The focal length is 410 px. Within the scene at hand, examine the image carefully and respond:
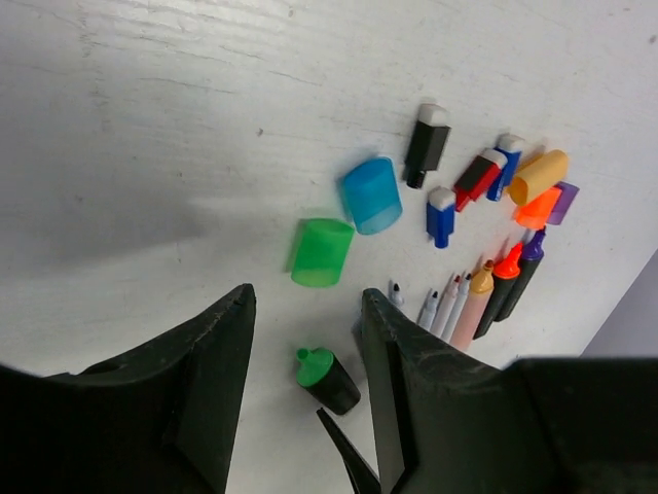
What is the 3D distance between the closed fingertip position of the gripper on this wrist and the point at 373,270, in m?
0.098

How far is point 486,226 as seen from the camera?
286 millimetres

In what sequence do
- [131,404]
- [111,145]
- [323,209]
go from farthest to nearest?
1. [323,209]
2. [111,145]
3. [131,404]

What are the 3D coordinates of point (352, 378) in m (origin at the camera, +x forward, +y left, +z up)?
(0.297, -0.023, -0.094)

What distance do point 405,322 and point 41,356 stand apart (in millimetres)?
141

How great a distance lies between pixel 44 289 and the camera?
142 mm

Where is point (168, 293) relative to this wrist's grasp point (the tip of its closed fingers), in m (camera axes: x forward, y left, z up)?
(0.022, 0.060, -0.002)

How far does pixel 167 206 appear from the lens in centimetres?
15.1

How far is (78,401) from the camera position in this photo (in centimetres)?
4.6

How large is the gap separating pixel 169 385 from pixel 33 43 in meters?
0.100

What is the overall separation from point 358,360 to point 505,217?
0.149 m

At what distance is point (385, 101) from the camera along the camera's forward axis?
179 mm

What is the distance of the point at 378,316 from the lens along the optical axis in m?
0.111

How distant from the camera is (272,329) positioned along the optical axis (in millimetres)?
220

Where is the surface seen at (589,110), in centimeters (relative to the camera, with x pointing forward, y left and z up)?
(27.9, -18.7, 9.8)

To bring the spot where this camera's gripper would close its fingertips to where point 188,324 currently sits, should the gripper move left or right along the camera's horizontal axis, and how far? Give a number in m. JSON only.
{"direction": "left", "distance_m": 0.029}

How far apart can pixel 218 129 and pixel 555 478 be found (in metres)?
0.141

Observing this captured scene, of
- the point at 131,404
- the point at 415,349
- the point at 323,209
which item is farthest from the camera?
the point at 323,209

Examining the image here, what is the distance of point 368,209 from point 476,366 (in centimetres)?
12.2

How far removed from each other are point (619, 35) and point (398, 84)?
179mm

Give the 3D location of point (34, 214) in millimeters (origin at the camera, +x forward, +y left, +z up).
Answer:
(128, 92, 12)

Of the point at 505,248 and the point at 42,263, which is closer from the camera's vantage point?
the point at 42,263

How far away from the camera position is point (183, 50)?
126 millimetres

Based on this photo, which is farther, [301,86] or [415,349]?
[301,86]

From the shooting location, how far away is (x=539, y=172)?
0.256 metres

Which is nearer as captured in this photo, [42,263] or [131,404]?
[131,404]

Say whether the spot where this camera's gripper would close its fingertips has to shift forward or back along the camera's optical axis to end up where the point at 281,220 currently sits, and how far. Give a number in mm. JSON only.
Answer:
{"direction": "forward", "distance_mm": 34}
